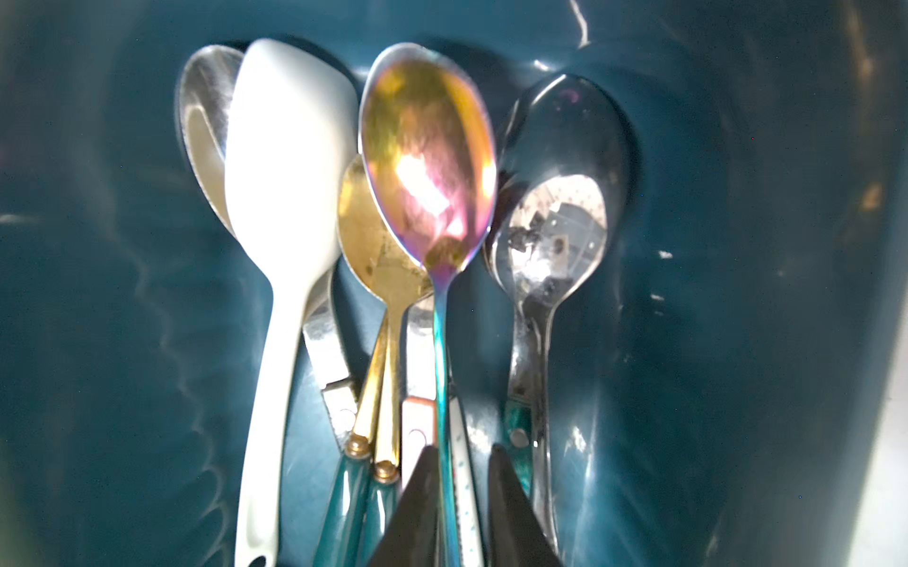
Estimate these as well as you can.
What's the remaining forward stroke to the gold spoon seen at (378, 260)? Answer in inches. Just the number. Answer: 1.0
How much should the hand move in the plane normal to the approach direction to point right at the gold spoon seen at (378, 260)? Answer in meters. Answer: left 0.023, up 0.051
